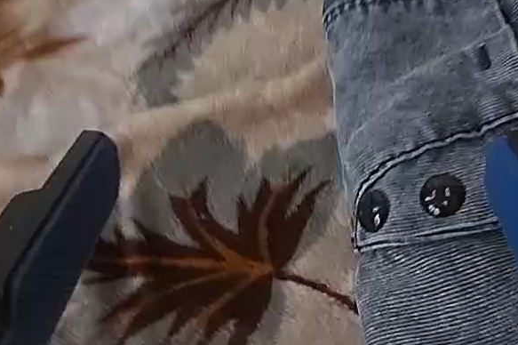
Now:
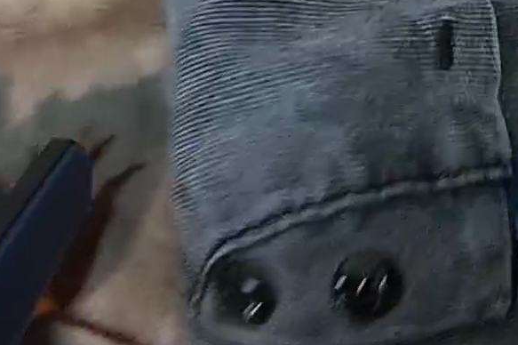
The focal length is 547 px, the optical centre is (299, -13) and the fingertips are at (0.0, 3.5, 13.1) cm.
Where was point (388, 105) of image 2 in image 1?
[449, 95]
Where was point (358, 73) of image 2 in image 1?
[428, 82]
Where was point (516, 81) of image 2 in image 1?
out of view
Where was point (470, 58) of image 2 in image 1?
[501, 61]
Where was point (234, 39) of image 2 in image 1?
[362, 82]
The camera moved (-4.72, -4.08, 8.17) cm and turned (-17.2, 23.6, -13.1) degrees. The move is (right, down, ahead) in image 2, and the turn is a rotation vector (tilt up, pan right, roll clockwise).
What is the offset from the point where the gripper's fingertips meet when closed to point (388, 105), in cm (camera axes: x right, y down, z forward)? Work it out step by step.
Match in image 1: (449, 95)
Lens distortion: small
Corrected for the turn = (449, 95) rotated by (17.2, -23.6, 13.1) degrees = (211, -68)
Disparity in x = 211 - 388 = -177 px
Pixels from centre = 211 - 299 = -88 px
Depth = (focal length * move right - pixels from centre * move ahead) / disparity = (547 * (-4.72) - (-88) * 8.17) / (-177) = (-2581.84 - (-718.96)) / (-177) = -1862.88 / (-177) = 10.5 cm
Right of the camera = (x - centre x) * depth / focal length = (388 - 299) * 10.5 / 547 = 1.7 cm
Down from the camera = (y - centre y) * depth / focal length = (105 - (-13)) * 10.5 / 547 = 2.3 cm
From the fingertips = (right, down, depth) - fingertips = (1.7, 2.3, 10.5) - (0.0, 3.5, 13.1) = (1.7, -1.2, -2.6) cm
Between the fingers? maybe
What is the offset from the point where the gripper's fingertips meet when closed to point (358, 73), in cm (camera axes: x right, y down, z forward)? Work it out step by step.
Match in image 1: (428, 82)
Lens distortion: small
Corrected for the turn = (428, 82) rotated by (17.2, -23.6, 13.1) degrees = (194, -84)
Disparity in x = 194 - 358 = -164 px
Pixels from centre = 194 - 299 = -105 px
Depth = (focal length * move right - pixels from centre * move ahead) / disparity = (547 * (-4.72) - (-105) * 8.17) / (-164) = (-2581.84 - (-857.85)) / (-164) = -1723.99 / (-164) = 10.5 cm
Right of the camera = (x - centre x) * depth / focal length = (358 - 299) * 10.5 / 547 = 1.1 cm
Down from the camera = (y - centre y) * depth / focal length = (73 - (-13)) * 10.5 / 547 = 1.7 cm
From the fingertips = (right, down, depth) - fingertips = (1.1, 1.7, 10.5) - (0.0, 3.5, 13.1) = (1.1, -1.8, -2.6) cm
Between the fingers? no
